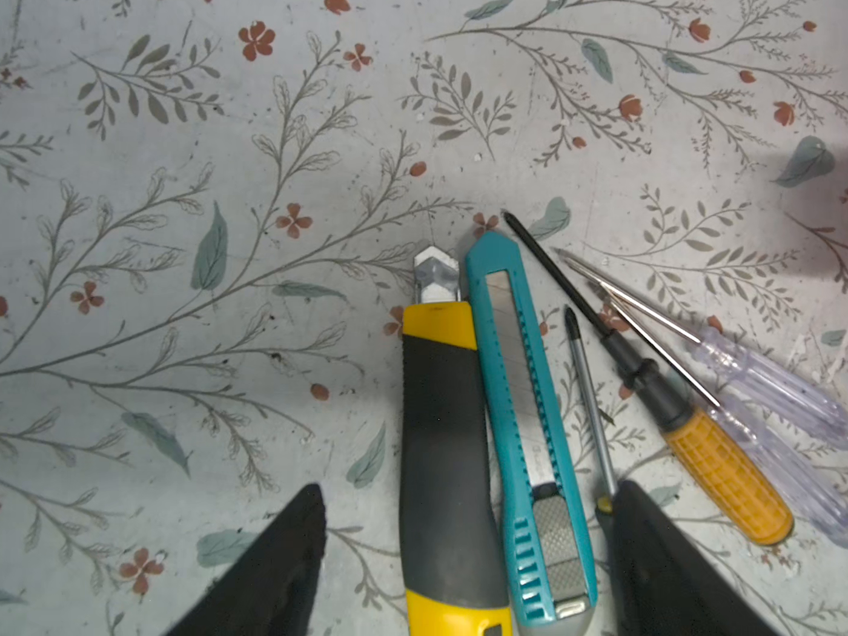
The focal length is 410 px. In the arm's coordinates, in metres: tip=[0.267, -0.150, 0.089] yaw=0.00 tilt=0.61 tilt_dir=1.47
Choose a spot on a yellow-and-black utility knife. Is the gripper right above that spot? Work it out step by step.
Yellow-and-black utility knife: at (444, 444)
Spot straight below the gripper: (452, 437)
Error right in the picture ≈ -0.004 m
Error up in the picture ≈ -0.002 m
Picture right, in the arm's axes = (cos(yaw), sin(yaw)) = (cos(0.00), sin(0.00)) = (1.000, 0.000)
Picture up, in the arm's axes = (-sin(yaw), cos(yaw)) = (0.000, 1.000)
Move = error right × picture right + error up × picture up = -0.004 × (1.000, 0.000) + (-0.002) × (0.000, 1.000) = (-0.004, -0.002) m
Target = tip + move = (0.267, -0.150) + (-0.004, -0.002) = (0.263, -0.152) m
Length of the move = √((-0.004)² + (-0.002)²) = 0.004 m
Lined up (within 0.02 m)? 0.004 < 0.02, so yes
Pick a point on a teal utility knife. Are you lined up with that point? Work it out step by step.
Teal utility knife: at (521, 412)
Spot straight below the gripper: (452, 437)
Error right in the picture ≈ 0.029 m
Error up in the picture ≈ 0.007 m
Picture right, in the arm's axes = (cos(yaw), sin(yaw)) = (cos(0.00), sin(0.00)) = (1.000, 0.000)
Picture up, in the arm's axes = (-sin(yaw), cos(yaw)) = (0.000, 1.000)
Move = error right × picture right + error up × picture up = 0.029 × (1.000, 0.000) + 0.007 × (0.000, 1.000) = (0.029, 0.007) m
Target = tip + move = (0.267, -0.150) + (0.029, 0.007) = (0.296, -0.143) m
Length of the move = √(0.029² + 0.007²) = 0.030 m
Lined up (within 0.02 m)? 0.030 ≥ 0.02, so no
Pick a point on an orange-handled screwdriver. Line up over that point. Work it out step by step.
Orange-handled screwdriver: at (722, 476)
Spot straight below the gripper: (452, 437)
Error right in the picture ≈ 0.105 m
Error up in the picture ≈ -0.014 m
Picture right, in the arm's axes = (cos(yaw), sin(yaw)) = (cos(0.00), sin(0.00)) = (1.000, 0.000)
Picture up, in the arm's axes = (-sin(yaw), cos(yaw)) = (0.000, 1.000)
Move = error right × picture right + error up × picture up = 0.105 × (1.000, 0.000) + (-0.014) × (0.000, 1.000) = (0.105, -0.014) m
Target = tip + move = (0.267, -0.150) + (0.105, -0.014) = (0.372, -0.164) m
Length of the move = √(0.105² + (-0.014)²) = 0.106 m
Lined up already (within 0.02 m)? 0.106 ≥ 0.02, so no
